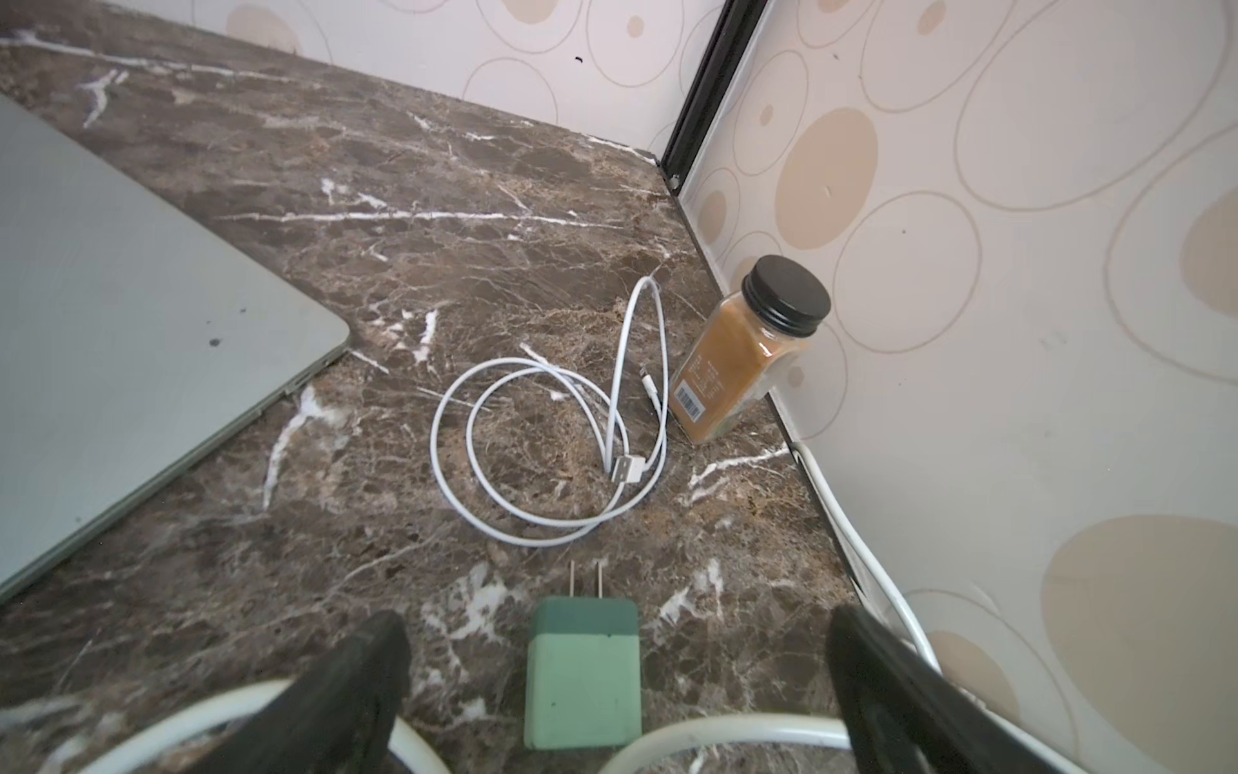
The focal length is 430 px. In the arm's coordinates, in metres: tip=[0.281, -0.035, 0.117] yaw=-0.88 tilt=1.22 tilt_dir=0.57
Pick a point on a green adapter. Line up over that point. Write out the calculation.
Green adapter: at (582, 685)
Going straight down, the gripper lands at: (540, 696)
Gap right in the image ≈ 0.014 m
Gap up in the image ≈ 0.005 m
Image right, in the arm's axes = (cos(yaw), sin(yaw)) = (cos(-0.88), sin(-0.88)) = (0.637, -0.771)
Image up, in the arm's axes = (-sin(yaw), cos(yaw)) = (0.771, 0.637)
Move = gap right * image right + gap up * image up = 0.014 * (0.637, -0.771) + 0.005 * (0.771, 0.637) = (0.013, -0.008) m
New position = tip + move = (0.281, -0.035) + (0.013, -0.008) = (0.294, -0.043) m
Distance to move = sqrt(0.013^2 + (-0.008)^2) = 0.015 m
Lined up before moving (within 0.02 m)? 0.015 < 0.02, so yes
